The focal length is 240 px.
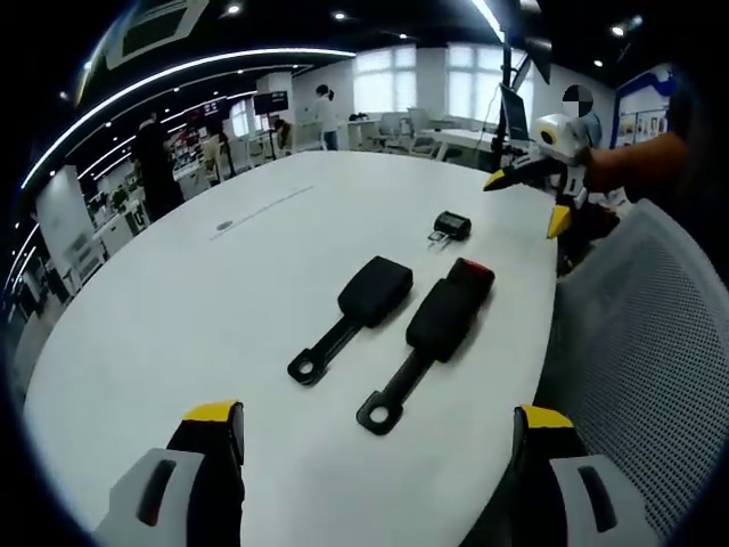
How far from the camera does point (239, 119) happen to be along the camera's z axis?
3058 millimetres

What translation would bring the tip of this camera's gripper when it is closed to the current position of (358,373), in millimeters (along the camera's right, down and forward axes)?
(-19, 14, 85)

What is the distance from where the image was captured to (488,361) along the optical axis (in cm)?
20.0

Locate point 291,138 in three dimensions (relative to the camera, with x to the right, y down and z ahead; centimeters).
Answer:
(-93.4, -166.3, 218.3)

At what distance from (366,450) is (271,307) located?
0.184 meters

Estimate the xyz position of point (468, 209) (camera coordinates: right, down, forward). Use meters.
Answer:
(0.179, -0.154, 0.426)

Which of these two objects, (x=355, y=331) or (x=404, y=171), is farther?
(x=404, y=171)

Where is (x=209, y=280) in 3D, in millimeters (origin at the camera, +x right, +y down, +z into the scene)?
(-247, -12, 299)

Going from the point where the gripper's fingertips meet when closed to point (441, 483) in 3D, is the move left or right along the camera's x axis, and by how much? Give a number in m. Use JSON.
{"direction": "right", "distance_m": 0.044}

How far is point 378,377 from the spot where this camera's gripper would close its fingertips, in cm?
8.3

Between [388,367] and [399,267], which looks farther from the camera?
[399,267]

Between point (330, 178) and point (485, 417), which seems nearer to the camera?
point (485, 417)

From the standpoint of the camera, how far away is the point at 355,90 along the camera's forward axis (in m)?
3.531

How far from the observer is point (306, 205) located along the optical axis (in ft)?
1.487

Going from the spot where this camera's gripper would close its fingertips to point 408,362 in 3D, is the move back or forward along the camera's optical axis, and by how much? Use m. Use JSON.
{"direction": "forward", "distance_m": 0.085}

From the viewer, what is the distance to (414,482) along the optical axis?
0.131 metres

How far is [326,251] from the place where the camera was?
1.091ft

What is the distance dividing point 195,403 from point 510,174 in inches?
19.69

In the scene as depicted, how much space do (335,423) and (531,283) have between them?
28.1 centimetres

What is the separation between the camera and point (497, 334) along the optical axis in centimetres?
22.1

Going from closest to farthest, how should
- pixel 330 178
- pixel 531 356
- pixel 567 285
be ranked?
pixel 531 356, pixel 567 285, pixel 330 178

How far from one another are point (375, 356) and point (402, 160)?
0.689 m

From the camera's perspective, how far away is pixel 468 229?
1.152ft

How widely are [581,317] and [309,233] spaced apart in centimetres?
40.7

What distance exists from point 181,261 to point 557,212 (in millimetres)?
610

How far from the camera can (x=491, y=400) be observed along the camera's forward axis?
0.173 m

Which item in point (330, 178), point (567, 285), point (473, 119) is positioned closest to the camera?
point (567, 285)
